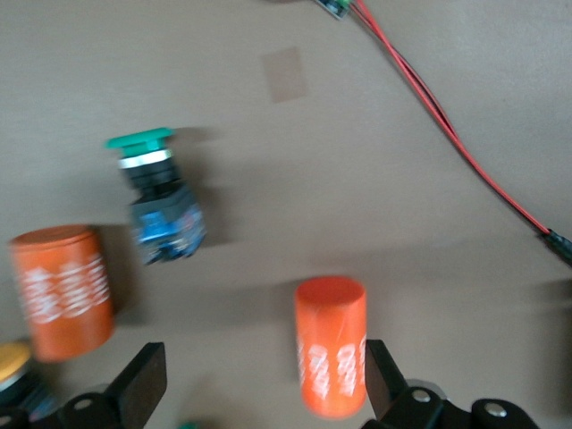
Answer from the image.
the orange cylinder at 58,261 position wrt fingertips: 13.2 centimeters left, 3.1 centimeters up, 5.1 centimeters forward
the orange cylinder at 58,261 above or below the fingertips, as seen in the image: above
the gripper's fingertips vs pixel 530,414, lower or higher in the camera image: higher
